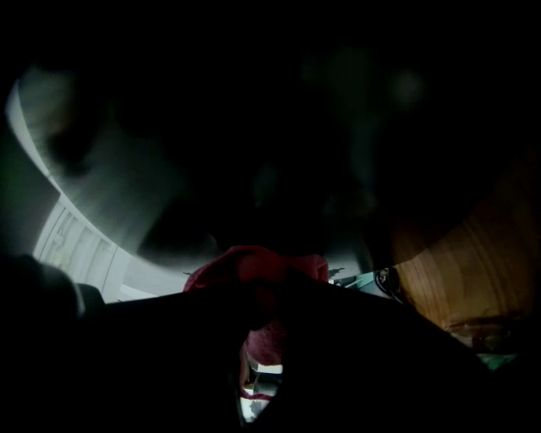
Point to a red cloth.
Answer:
[258,266]

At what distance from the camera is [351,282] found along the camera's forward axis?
92.7 cm

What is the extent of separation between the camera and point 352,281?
0.94 m
